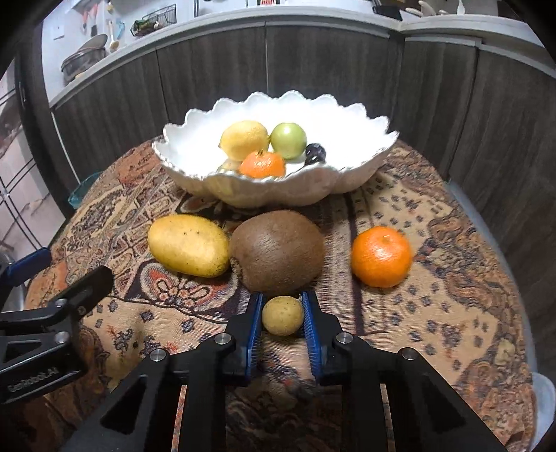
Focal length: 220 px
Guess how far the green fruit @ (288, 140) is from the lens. 242 millimeters
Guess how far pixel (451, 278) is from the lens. 140 millimeters
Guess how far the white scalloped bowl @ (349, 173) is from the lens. 161 millimeters
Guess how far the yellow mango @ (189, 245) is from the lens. 145 millimeters
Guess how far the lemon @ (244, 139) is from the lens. 234 millimeters
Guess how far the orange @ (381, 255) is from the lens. 129 millimeters
